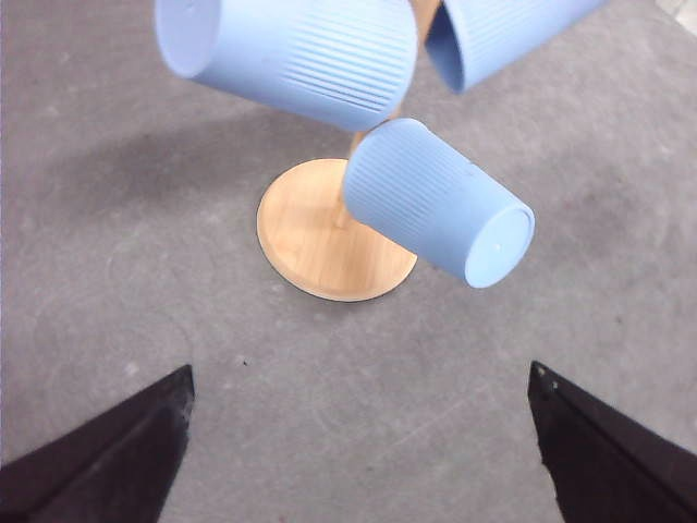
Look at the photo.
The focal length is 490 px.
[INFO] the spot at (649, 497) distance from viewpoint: 8.0 centimeters.
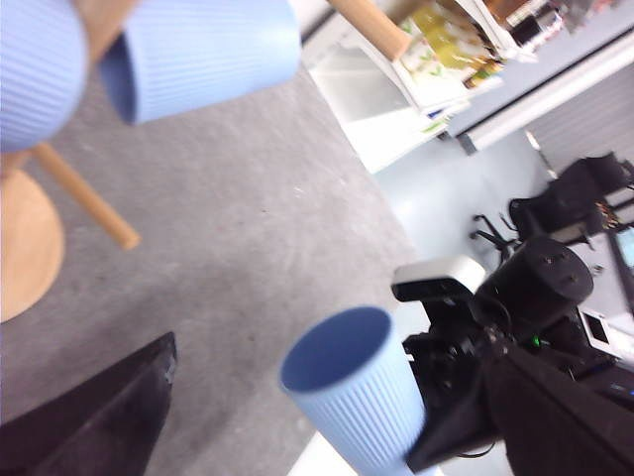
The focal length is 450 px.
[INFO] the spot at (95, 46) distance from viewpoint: 20.9 centimeters.
